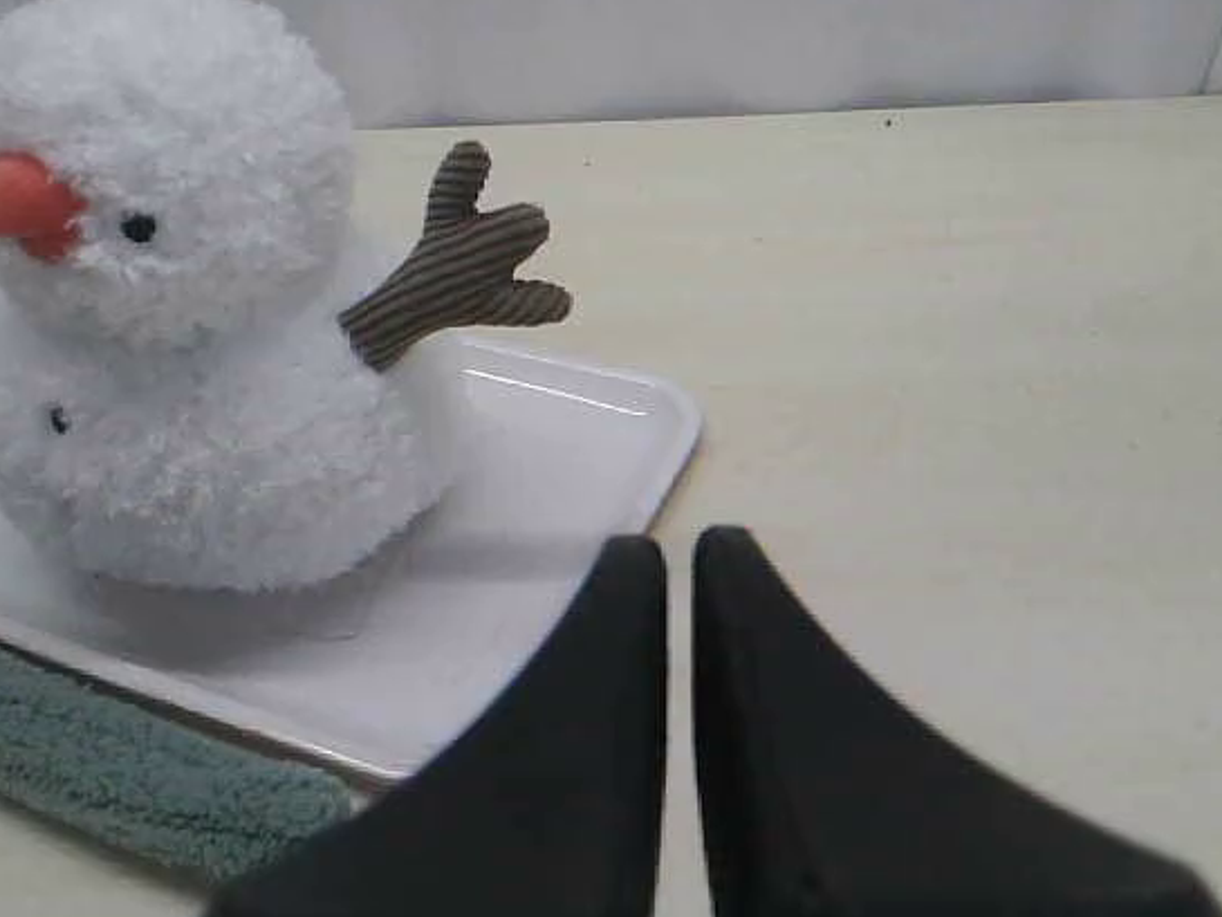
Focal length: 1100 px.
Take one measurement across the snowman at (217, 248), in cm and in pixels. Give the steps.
Real span ≈ 16.0 cm
Edge pixels: (27, 537), (330, 79)
Apparent span = √((330 - 27)² + (537 - 79)²) = 549 px
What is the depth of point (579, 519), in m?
0.39
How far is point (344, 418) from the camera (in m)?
0.30
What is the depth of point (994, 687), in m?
0.33
